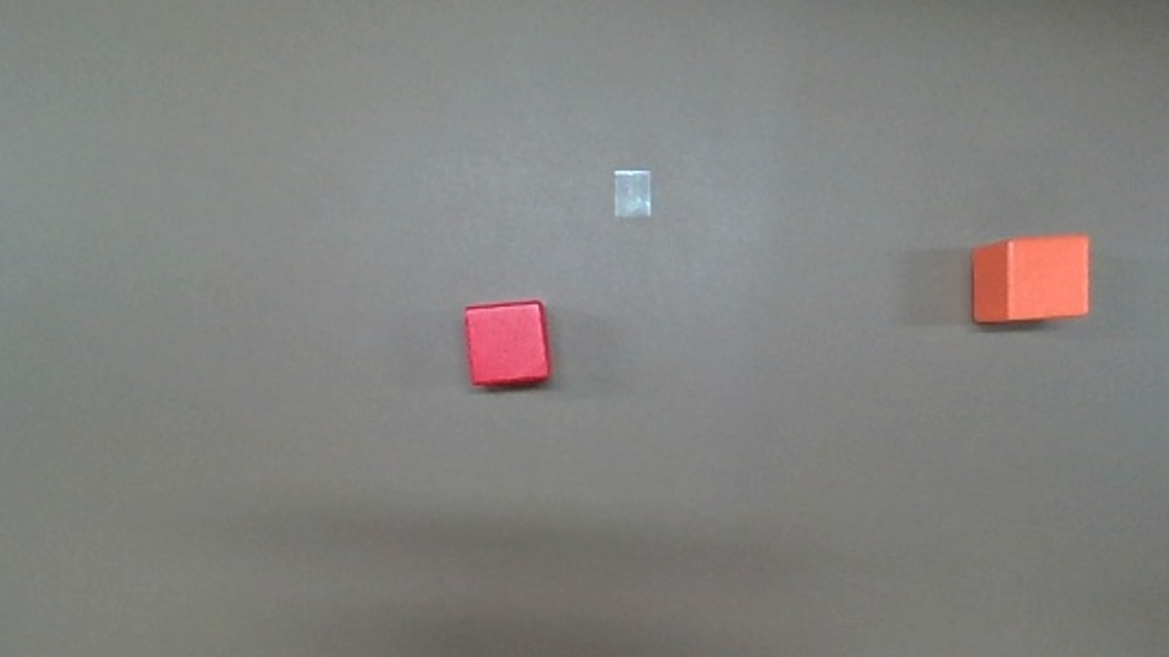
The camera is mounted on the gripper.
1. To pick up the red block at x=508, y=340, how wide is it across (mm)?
49 millimetres.
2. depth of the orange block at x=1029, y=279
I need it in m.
0.510 metres.
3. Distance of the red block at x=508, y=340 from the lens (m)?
0.524 metres.
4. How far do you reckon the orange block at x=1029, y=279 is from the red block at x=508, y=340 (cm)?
31.8 centimetres.
